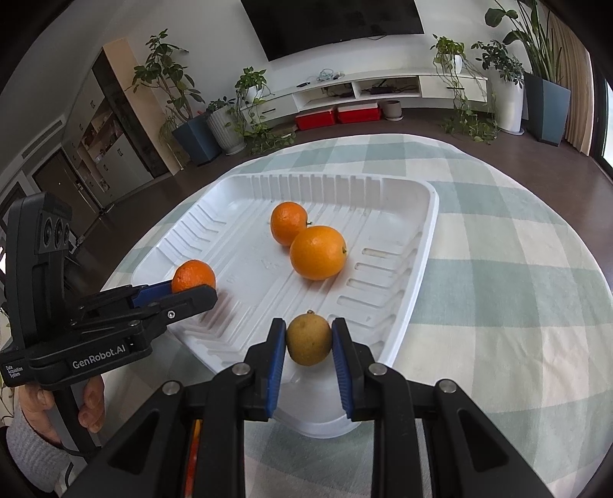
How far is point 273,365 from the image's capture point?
85 millimetres

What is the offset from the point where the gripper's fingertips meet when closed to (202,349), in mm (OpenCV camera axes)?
(-67, 16, 2)

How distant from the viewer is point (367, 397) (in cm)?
6.9

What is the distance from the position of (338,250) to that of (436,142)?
10.56 inches

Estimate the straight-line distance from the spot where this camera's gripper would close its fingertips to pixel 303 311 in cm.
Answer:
3.4

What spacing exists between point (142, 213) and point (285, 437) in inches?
111.61

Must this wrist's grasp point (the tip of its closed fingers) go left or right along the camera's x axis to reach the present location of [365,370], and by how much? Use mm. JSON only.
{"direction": "right", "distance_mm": 20}

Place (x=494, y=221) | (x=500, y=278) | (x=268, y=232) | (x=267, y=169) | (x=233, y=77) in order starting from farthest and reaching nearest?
1. (x=233, y=77)
2. (x=267, y=169)
3. (x=268, y=232)
4. (x=494, y=221)
5. (x=500, y=278)

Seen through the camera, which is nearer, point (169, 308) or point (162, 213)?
point (169, 308)

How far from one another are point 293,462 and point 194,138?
2.589 metres

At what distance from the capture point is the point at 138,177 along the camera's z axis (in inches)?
107.95

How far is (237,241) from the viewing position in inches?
9.53

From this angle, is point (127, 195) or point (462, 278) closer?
point (462, 278)

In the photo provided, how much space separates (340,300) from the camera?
0.524 feet

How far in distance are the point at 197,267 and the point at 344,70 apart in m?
2.127

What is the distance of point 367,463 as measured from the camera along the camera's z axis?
0.087 meters

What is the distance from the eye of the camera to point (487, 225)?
0.156 m

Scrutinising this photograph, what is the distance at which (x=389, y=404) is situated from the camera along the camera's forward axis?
6.0 centimetres

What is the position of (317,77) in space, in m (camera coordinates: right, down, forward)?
(0.083, -1.638, 1.551)

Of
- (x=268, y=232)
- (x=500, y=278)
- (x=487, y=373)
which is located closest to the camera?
(x=487, y=373)

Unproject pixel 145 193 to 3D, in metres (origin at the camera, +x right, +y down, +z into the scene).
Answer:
(-2.302, -1.031, 2.647)

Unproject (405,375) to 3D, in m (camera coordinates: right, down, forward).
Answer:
(0.055, 0.062, 0.114)

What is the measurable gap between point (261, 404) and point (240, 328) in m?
0.108

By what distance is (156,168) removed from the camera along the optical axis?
256.5 centimetres

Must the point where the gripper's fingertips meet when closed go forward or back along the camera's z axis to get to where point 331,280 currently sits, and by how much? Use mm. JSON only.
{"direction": "forward", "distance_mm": 44}

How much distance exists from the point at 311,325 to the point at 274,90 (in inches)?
91.82

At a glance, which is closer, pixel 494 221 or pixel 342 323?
pixel 342 323
